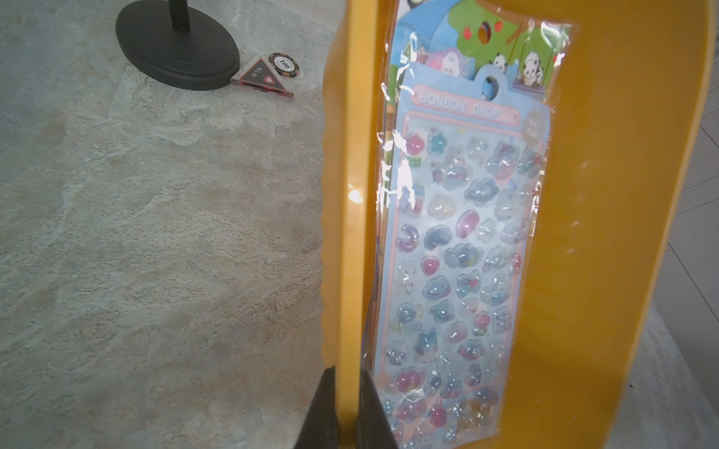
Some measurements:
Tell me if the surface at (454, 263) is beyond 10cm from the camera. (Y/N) Y
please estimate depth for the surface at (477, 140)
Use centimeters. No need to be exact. 14
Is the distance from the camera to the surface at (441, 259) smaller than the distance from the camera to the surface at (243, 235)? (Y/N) Y
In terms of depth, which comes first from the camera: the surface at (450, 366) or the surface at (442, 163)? surface at (442, 163)
